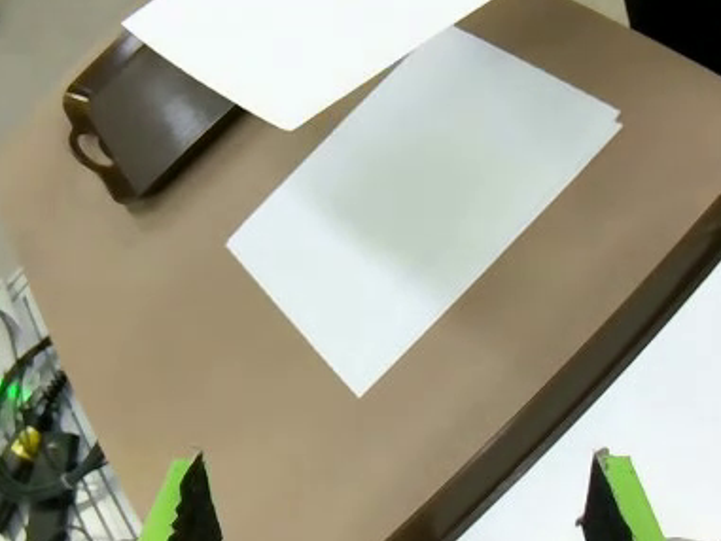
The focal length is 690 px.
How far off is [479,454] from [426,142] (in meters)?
0.275

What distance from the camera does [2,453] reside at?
75.0 centimetres

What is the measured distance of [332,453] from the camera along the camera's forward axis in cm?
48.8

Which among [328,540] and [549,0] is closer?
[328,540]

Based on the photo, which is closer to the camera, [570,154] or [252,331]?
[570,154]

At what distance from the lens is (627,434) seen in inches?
15.87

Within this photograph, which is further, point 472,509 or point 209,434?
point 209,434

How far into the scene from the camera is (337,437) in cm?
49.2

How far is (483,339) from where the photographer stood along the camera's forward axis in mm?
479

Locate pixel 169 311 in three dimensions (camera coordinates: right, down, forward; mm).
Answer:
(-177, 37, 614)

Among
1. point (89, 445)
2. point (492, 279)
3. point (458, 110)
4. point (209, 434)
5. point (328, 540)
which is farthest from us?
point (89, 445)

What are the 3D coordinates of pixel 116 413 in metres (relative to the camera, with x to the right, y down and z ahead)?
(-0.224, 0.130, 0.589)

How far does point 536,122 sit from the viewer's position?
0.541 m

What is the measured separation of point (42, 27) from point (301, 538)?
3248mm

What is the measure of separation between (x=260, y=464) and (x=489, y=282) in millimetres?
222

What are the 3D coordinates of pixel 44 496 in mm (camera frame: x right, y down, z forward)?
(-361, 255, 691)

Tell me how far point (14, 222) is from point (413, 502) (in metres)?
0.628

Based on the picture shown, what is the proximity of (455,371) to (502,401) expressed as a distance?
0.138 feet

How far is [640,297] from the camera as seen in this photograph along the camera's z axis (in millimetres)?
436

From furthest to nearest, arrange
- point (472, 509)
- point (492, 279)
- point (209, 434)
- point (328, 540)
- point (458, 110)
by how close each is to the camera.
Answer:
point (458, 110), point (209, 434), point (492, 279), point (328, 540), point (472, 509)

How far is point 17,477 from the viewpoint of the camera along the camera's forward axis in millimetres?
729

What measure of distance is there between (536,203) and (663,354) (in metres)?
0.156

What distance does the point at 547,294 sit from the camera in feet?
1.555
